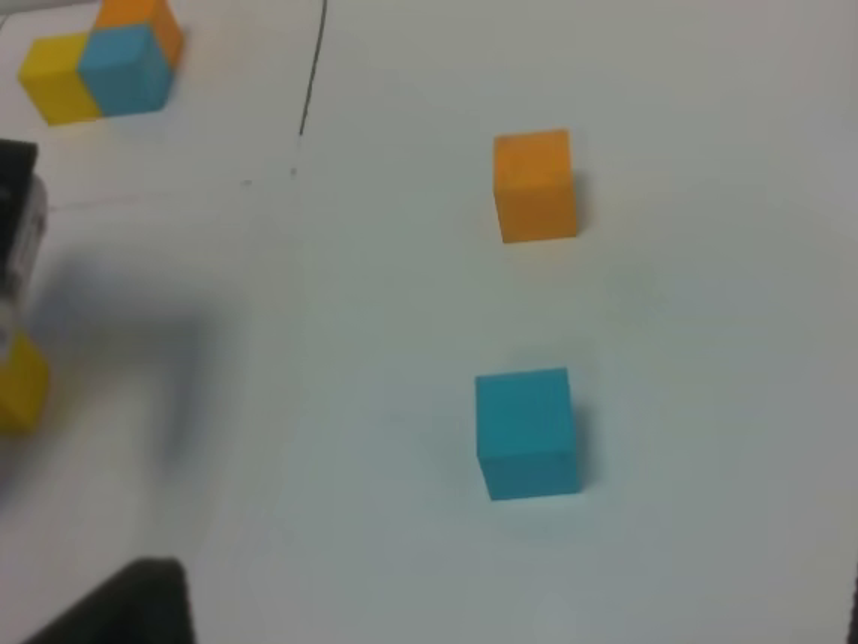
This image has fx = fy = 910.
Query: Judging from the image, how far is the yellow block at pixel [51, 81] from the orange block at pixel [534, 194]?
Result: About 33.4 cm
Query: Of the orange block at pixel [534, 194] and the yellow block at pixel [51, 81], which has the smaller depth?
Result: The orange block
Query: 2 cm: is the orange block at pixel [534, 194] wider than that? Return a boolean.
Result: True
